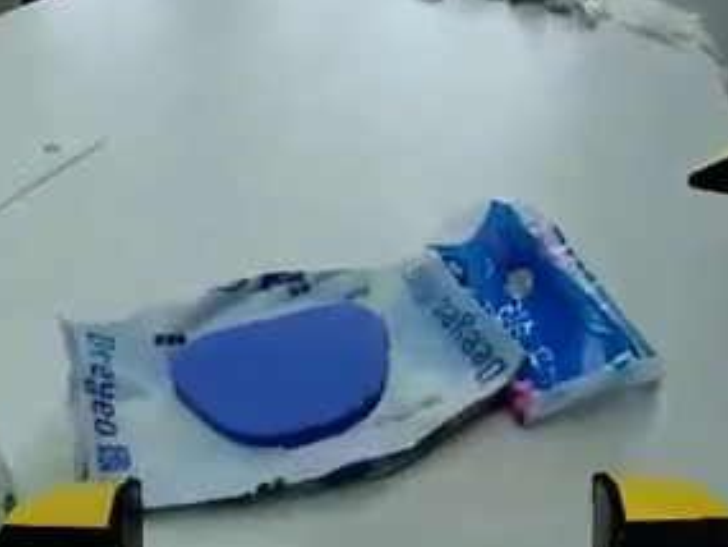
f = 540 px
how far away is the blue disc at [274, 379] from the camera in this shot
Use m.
0.252 m
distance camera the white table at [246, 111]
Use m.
0.475 m
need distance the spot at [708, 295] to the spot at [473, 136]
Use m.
0.249 m
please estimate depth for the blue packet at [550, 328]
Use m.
0.285 m
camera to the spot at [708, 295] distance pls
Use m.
0.344 m
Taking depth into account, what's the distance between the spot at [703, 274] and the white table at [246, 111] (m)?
0.419 m
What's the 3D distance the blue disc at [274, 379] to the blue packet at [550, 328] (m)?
0.150 m
